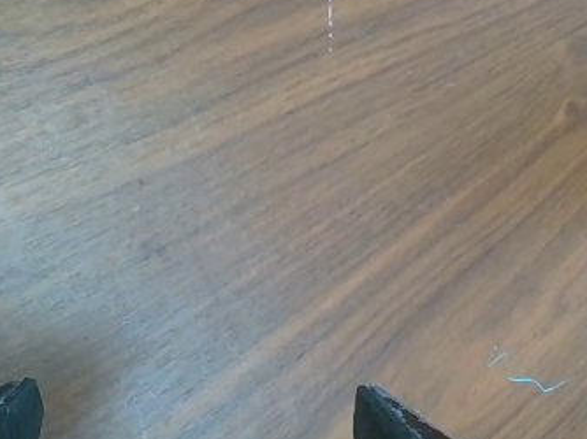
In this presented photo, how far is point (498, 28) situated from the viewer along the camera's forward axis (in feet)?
1.044

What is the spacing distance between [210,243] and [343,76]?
8.6 cm

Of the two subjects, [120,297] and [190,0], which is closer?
[120,297]

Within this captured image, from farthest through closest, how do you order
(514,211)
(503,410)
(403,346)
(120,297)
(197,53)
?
(514,211), (503,410), (403,346), (197,53), (120,297)

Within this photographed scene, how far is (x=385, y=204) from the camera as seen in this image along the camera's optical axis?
264 mm

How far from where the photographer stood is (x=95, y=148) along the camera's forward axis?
0.654 ft

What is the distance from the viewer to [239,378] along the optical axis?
0.216m

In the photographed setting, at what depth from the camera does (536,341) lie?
30.5cm

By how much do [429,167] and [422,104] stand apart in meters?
0.025

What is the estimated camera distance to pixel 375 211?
10.24 inches

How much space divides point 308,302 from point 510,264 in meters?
0.109

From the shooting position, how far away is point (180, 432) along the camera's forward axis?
0.659 feet

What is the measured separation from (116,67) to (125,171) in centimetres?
3.2

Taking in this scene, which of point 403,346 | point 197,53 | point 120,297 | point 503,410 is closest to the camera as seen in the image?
point 120,297

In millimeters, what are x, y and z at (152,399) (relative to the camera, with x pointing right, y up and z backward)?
(-42, -54, -197)

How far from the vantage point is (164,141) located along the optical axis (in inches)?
8.38

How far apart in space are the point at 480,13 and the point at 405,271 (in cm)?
12.4

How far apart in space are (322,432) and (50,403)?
0.096 m

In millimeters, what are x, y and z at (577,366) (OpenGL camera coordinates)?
(130, -68, -320)

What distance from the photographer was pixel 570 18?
1.155 feet

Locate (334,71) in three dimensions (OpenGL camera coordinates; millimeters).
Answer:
(14, 53, -258)

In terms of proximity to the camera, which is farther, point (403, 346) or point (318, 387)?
point (403, 346)

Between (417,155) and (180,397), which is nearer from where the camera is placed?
(180,397)
